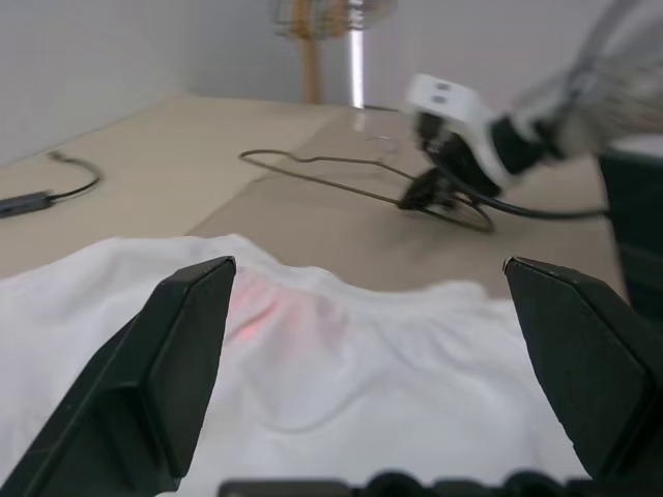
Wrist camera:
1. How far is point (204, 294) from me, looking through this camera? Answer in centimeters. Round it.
8 centimetres.
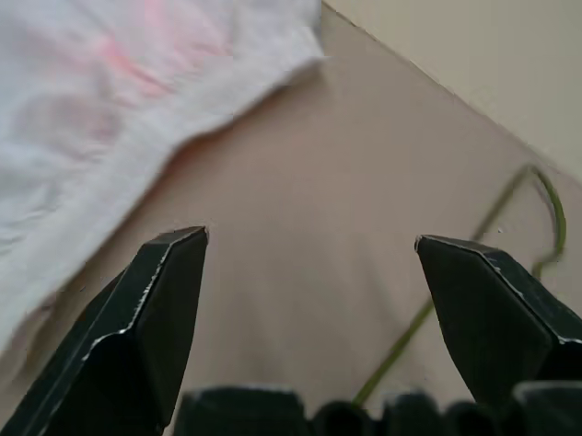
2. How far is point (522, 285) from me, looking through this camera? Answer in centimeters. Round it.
7 centimetres.
